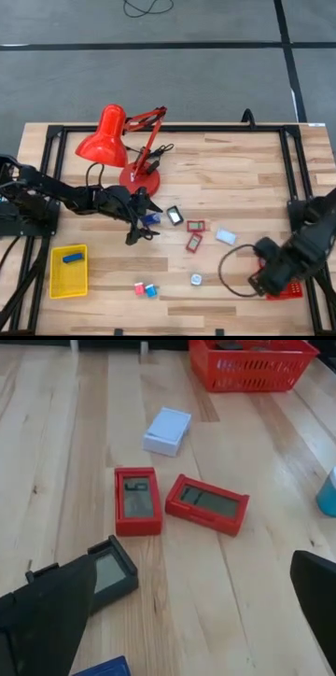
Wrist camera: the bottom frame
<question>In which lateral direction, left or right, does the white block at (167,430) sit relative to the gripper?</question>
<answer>left</answer>
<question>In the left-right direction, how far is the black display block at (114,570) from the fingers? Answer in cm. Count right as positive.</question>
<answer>-4.6</answer>
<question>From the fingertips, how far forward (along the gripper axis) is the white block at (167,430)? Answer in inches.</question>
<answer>8.6</answer>
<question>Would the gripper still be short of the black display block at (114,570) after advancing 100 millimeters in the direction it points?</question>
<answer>No.</answer>
